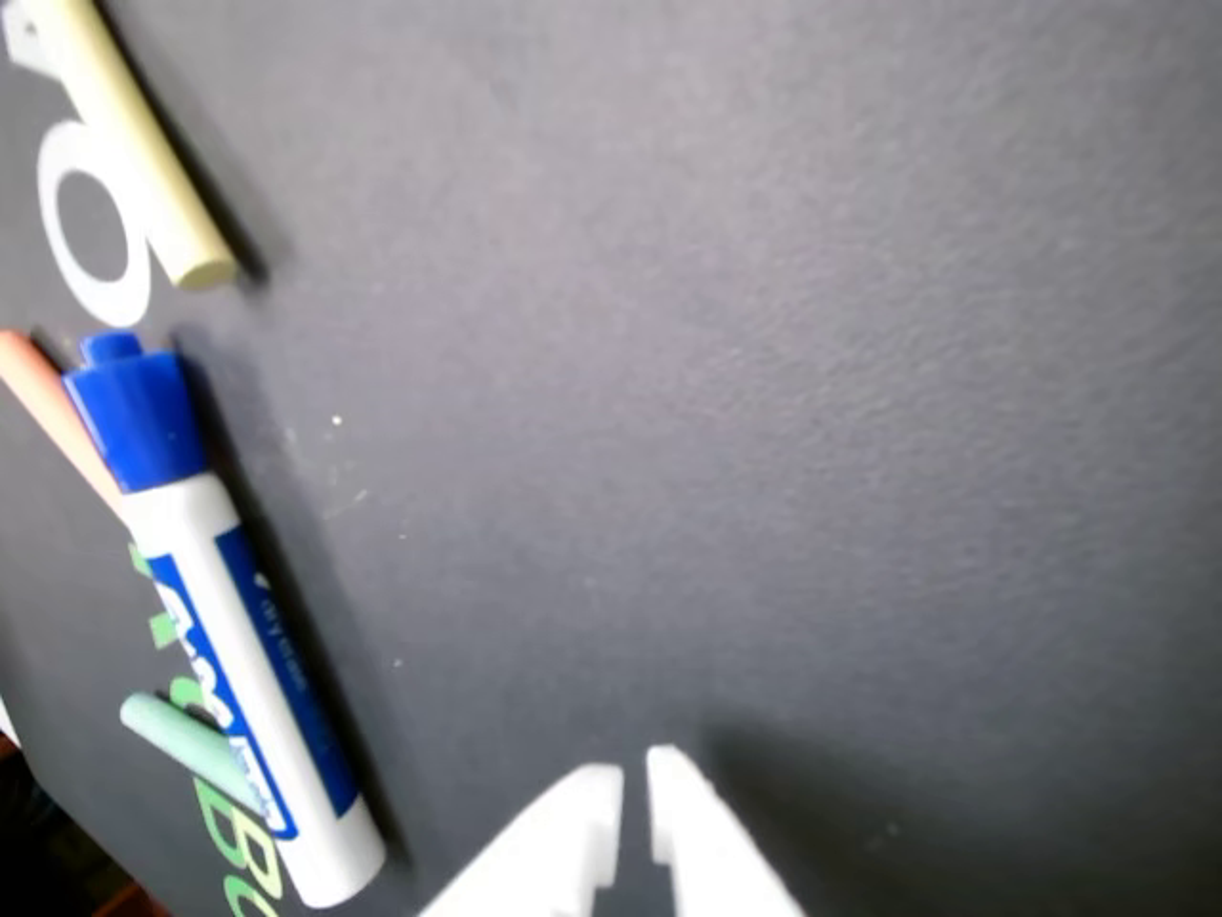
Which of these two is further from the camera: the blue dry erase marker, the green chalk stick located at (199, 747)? green chalk stick
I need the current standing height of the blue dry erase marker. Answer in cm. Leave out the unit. 1.8
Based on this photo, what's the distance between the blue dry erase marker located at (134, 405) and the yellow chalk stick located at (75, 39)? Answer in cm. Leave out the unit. 5.8
